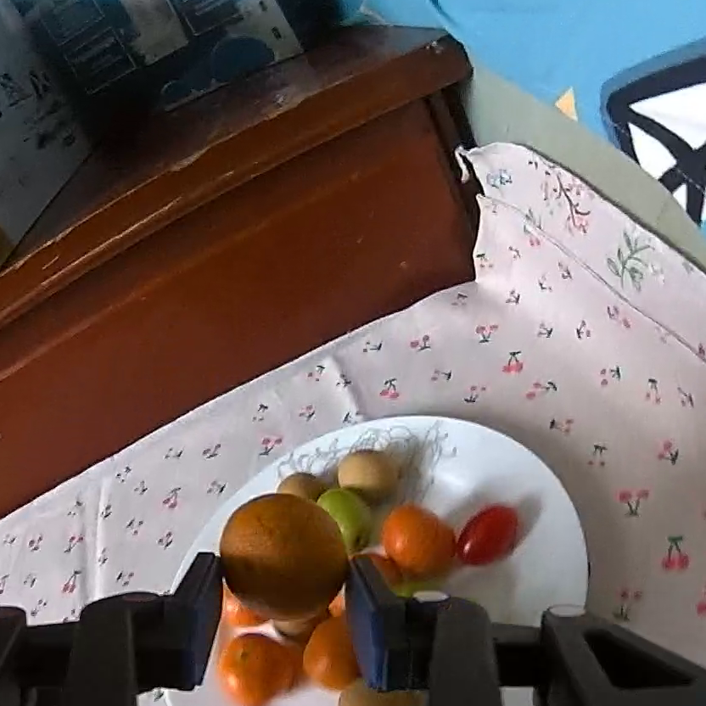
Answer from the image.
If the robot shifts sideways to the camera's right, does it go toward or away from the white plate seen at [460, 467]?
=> Toward
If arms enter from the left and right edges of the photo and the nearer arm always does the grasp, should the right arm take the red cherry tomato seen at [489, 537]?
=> Yes
